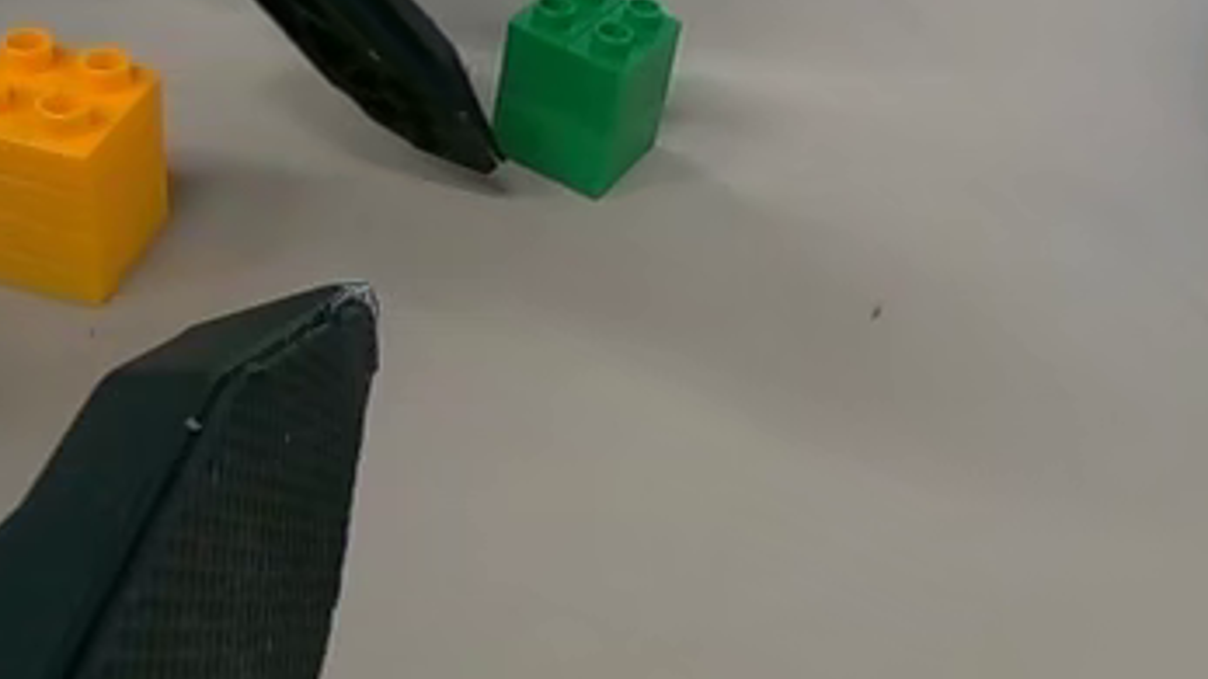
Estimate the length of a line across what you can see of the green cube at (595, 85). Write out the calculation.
Real span ≈ 3.6 cm
Edge pixels: (503, 62), (662, 102)
Apparent span = √((662 − 503)² + (102 − 62)²) = 164 px
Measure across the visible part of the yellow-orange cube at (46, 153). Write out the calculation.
Real span ≈ 4.7 cm
Edge pixels: (46, 33), (46, 294)
Apparent span = 294 − 33 = 261 px
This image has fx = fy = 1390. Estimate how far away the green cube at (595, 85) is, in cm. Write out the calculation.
Depth = focal length × real span ÷ apparent span = 1390 × 3.6 ÷ 164 = 30.5 cm
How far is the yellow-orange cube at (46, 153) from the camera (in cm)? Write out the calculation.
Depth = focal length × real span ÷ apparent span = 1390 × 4.7 ÷ 261 = 25.0 cm
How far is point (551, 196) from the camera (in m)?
0.309
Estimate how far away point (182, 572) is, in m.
0.068
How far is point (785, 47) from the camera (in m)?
0.385
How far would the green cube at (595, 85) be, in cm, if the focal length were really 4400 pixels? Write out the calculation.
Depth = focal length × real span ÷ apparent span = 4400 × 3.6 ÷ 164 = 96.6 cm
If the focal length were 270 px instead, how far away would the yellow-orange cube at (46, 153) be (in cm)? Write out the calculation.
Depth = focal length × real span ÷ apparent span = 270 × 4.7 ÷ 261 = 4.9 cm
